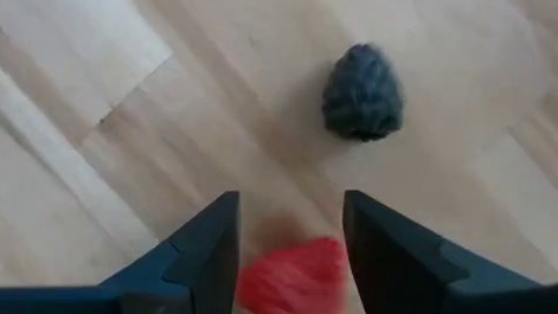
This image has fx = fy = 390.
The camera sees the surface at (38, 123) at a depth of 5 in.
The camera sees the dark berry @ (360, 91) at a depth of 4 in.
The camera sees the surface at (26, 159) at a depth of 5 in.
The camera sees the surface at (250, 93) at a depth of 5 in.
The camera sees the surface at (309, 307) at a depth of 4 in.
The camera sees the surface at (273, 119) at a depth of 5 in.
